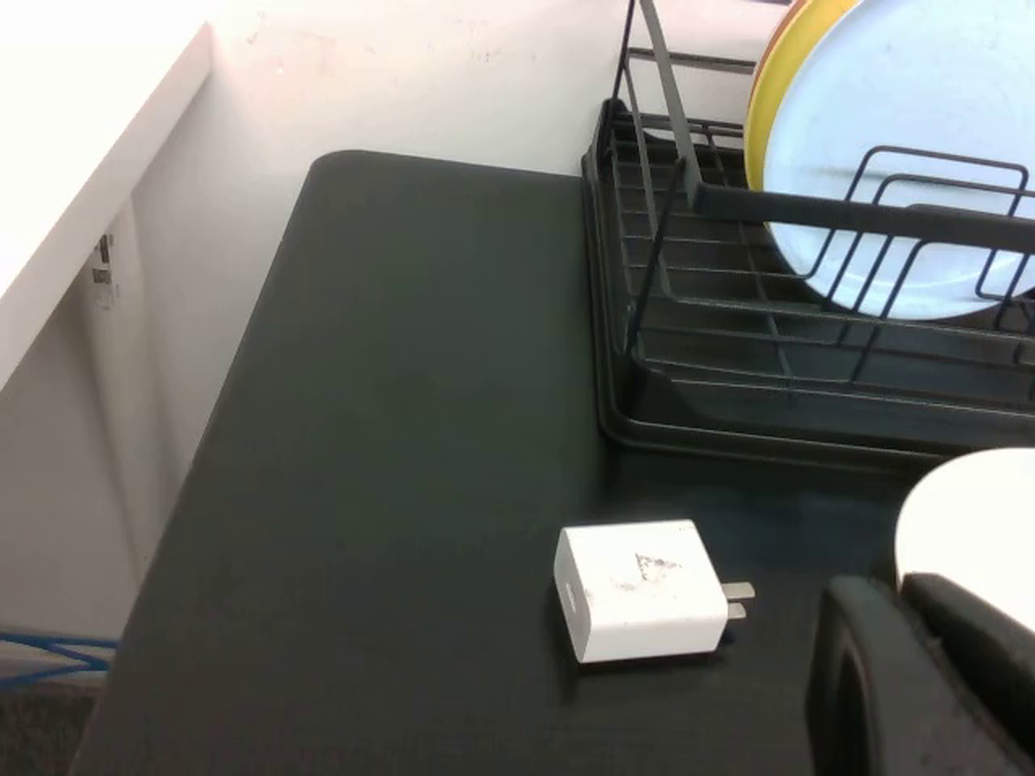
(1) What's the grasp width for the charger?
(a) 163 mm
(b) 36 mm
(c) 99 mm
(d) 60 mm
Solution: d
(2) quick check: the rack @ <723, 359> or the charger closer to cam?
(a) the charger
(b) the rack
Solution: a
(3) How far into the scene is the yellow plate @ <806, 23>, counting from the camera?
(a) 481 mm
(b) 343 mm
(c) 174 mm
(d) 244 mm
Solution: a
